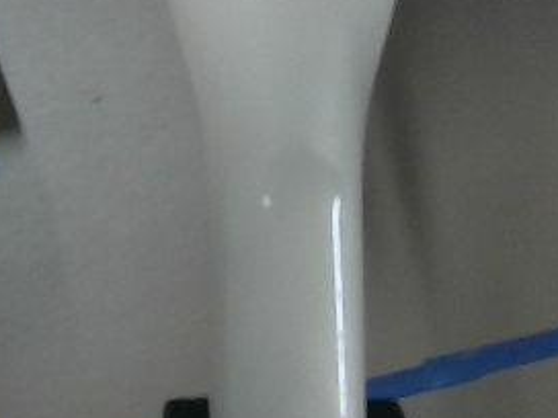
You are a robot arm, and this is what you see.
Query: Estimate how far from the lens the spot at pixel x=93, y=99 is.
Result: Around 9 in.
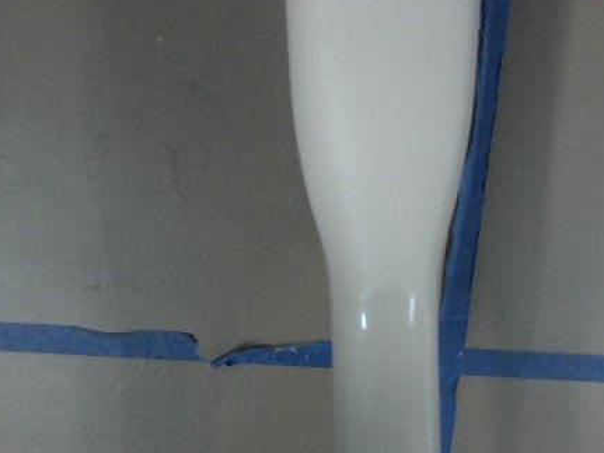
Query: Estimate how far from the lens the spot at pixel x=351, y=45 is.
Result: Around 5 in.
